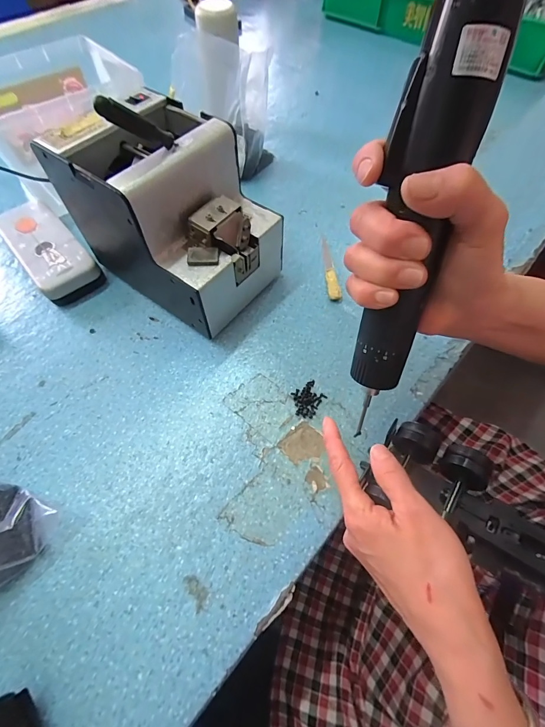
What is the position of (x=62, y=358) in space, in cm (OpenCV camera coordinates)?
(-21.7, -0.5, 34.3)

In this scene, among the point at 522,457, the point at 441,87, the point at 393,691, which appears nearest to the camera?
the point at 441,87

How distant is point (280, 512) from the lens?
0.273 m

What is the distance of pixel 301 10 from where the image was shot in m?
0.853

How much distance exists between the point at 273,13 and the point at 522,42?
1.905 feet

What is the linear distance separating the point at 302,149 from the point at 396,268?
452mm

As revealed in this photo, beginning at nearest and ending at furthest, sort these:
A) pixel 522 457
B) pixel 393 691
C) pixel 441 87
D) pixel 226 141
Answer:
pixel 441 87, pixel 226 141, pixel 393 691, pixel 522 457

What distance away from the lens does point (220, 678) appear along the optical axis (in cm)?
22.3

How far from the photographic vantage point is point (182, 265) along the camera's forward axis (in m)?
0.300

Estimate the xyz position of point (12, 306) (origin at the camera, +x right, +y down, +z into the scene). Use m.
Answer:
(-0.292, -0.064, 0.373)

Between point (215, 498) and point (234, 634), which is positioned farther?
point (215, 498)

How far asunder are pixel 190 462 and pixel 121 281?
236 mm

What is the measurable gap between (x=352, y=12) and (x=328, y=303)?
0.822m

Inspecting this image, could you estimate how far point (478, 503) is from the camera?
0.245 metres

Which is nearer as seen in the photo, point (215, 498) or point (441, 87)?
point (441, 87)

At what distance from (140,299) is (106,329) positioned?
5.1 centimetres

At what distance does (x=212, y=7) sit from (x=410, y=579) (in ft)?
2.234

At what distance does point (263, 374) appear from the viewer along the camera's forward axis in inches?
13.22

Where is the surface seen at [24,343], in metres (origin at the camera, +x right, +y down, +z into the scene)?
(-0.263, -0.021, 0.351)

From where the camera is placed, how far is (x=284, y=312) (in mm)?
374

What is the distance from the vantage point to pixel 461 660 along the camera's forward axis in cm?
17.3

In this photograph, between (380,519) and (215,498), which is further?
(215,498)

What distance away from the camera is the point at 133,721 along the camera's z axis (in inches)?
8.29
